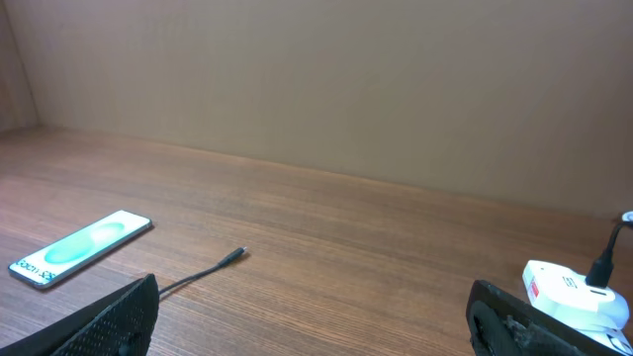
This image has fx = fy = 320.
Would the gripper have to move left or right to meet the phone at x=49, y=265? Left.
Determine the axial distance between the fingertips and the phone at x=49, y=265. Roughly 21.2 centimetres.
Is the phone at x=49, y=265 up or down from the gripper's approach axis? Down.
